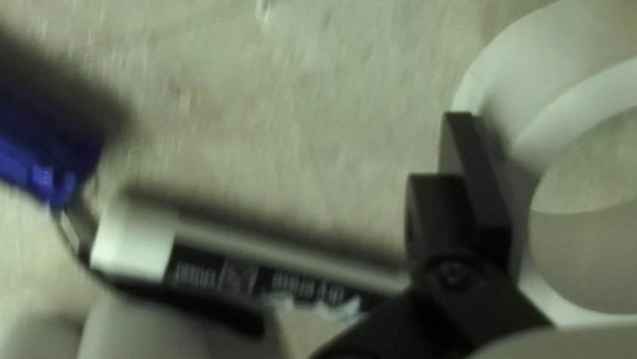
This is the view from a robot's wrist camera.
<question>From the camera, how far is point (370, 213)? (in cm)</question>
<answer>23.1 cm</answer>
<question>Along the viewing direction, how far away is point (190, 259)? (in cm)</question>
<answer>21.0 cm</answer>
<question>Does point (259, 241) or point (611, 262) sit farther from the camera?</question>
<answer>point (259, 241)</answer>
